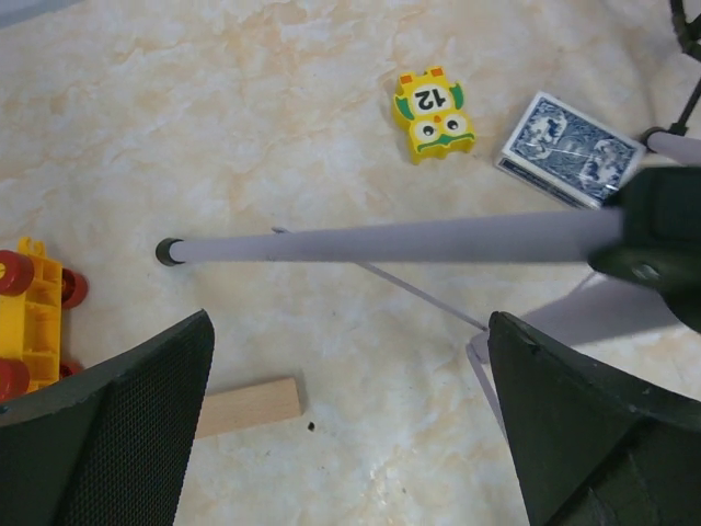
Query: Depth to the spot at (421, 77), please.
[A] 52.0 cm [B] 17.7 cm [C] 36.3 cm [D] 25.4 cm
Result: [C]
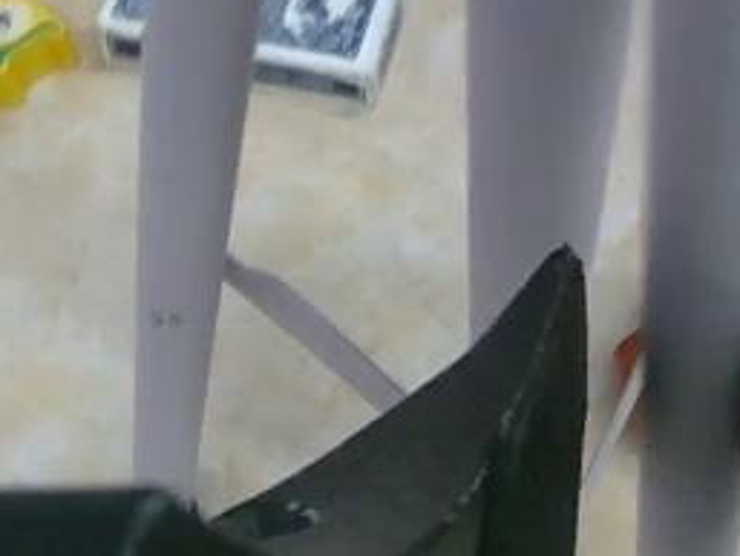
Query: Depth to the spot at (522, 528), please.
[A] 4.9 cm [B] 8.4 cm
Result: [B]
